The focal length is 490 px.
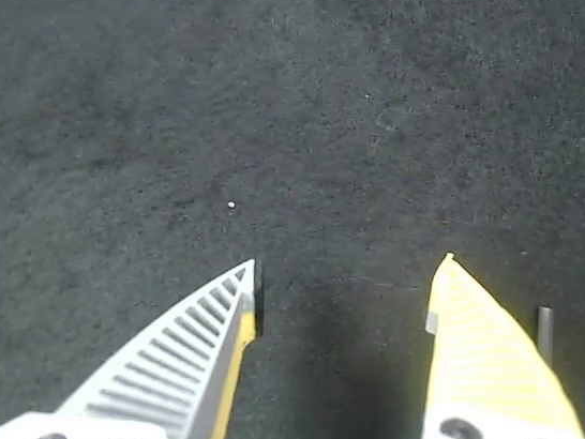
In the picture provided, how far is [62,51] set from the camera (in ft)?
0.556

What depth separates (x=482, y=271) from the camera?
6.79 inches

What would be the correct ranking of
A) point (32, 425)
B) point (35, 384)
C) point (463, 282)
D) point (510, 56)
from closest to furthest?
point (32, 425)
point (463, 282)
point (35, 384)
point (510, 56)

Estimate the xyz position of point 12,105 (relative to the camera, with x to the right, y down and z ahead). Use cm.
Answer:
(-9.6, -3.9, 16.5)

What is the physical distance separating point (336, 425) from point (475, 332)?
0.257ft

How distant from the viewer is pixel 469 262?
17.2 cm

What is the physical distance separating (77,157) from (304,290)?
3.53 inches

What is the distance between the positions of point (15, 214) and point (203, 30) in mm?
91

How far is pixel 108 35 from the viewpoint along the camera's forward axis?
0.563 feet

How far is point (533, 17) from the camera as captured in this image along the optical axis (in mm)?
188

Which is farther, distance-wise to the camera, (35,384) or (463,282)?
(35,384)

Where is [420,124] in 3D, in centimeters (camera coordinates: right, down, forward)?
(4.7, -3.5, 17.8)

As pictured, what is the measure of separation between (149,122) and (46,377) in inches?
3.51

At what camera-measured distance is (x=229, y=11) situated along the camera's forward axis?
0.177 metres

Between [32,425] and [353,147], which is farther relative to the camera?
[353,147]

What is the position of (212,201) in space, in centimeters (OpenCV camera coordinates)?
(-2.8, -0.6, 16.8)

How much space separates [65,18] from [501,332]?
17.0cm

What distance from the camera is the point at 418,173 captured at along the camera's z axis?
6.90 inches

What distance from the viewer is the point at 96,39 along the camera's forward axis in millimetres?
171

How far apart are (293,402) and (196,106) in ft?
0.346

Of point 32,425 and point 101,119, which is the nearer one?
point 32,425

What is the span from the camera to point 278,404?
160 millimetres

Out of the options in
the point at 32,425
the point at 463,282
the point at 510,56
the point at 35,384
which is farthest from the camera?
the point at 510,56
